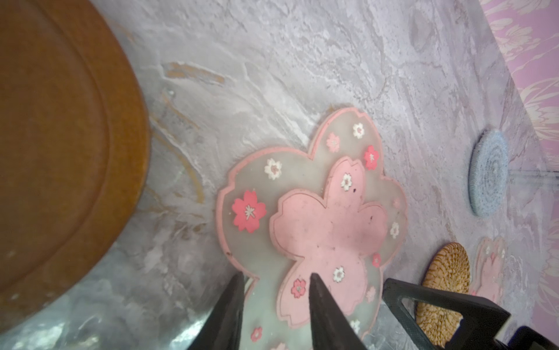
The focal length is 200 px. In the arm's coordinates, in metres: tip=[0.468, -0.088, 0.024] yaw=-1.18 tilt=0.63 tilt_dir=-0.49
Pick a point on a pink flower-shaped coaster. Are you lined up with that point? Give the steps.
Pink flower-shaped coaster: pixel (318, 218)
Going straight down, the gripper lands at: (266, 274)
Offset right in the image ≈ 0.033 m
Offset up in the image ≈ 0.023 m
Image right, in the arm's axes = (cos(yaw), sin(yaw)) = (cos(-1.18), sin(-1.18)) = (0.381, -0.925)
Image up, in the arm's axes = (-sin(yaw), cos(yaw)) = (0.925, 0.381)
Move = offset right × image right + offset up × image up = 0.033 × (0.381, -0.925) + 0.023 × (0.925, 0.381) = (0.034, -0.022) m
New position = tip + move = (0.468, -0.088) + (0.034, -0.022) = (0.502, -0.110) m
Distance to move = √(0.034² + (-0.022)²) = 0.040 m
Lined up (within 0.02 m)? 0.040 ≥ 0.02, so no
